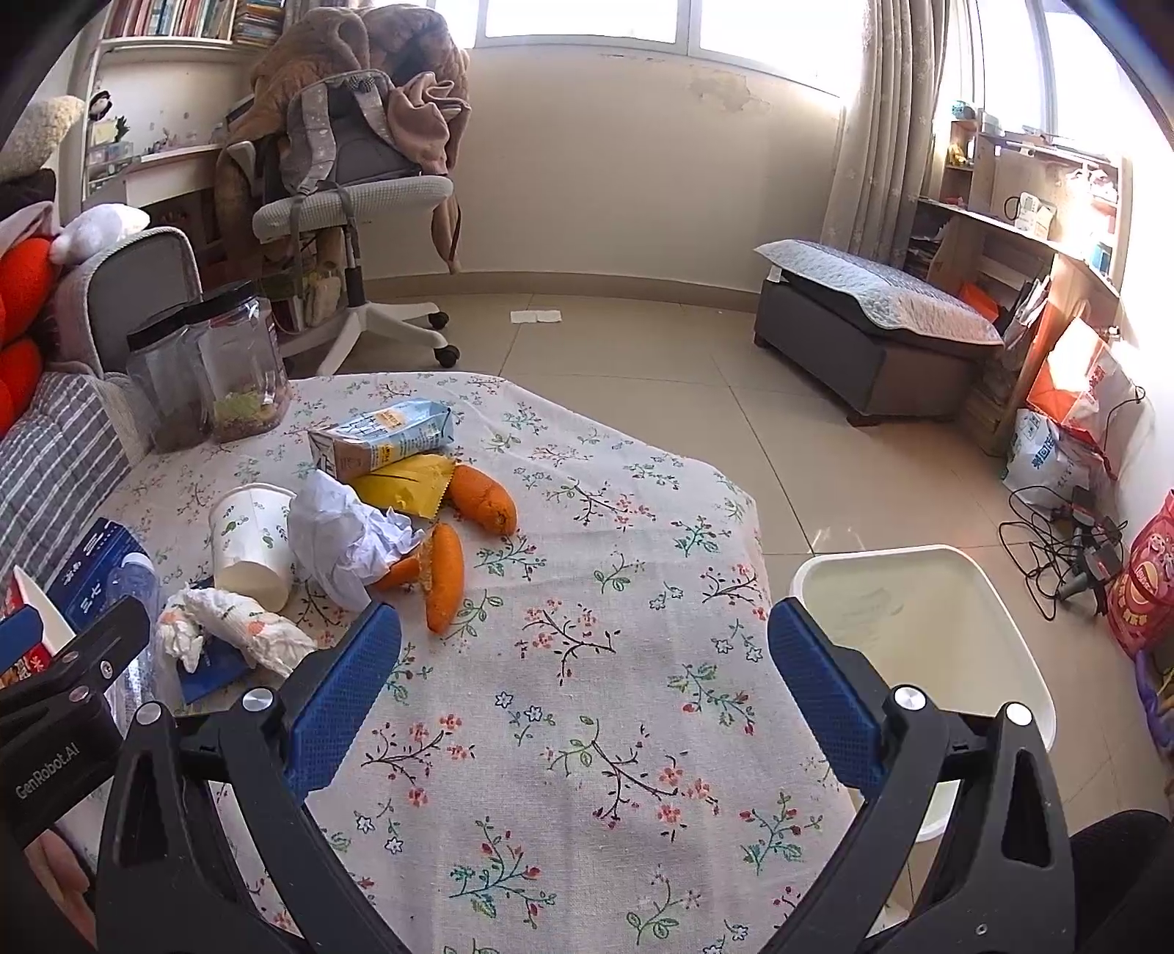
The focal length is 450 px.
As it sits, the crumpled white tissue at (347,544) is 2.6in tall.
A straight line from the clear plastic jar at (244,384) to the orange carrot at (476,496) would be 12.4in long.
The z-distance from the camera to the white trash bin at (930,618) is 13.1in.
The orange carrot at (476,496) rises 0.7in from the work surface.
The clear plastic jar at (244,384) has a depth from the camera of 14.7in.
